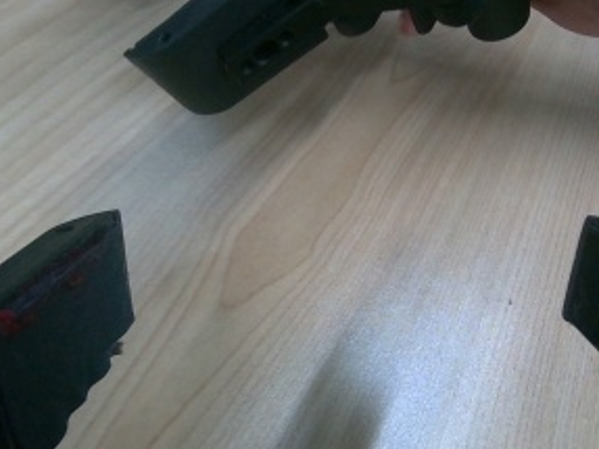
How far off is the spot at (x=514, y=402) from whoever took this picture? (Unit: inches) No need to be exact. ~6in
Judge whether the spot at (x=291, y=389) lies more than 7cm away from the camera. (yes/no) yes
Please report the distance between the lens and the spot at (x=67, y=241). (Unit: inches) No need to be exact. ~3in
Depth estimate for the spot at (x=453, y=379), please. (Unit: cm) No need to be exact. ~14cm
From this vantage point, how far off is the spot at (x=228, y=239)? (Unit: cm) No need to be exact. ~15cm
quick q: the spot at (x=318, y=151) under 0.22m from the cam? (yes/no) yes
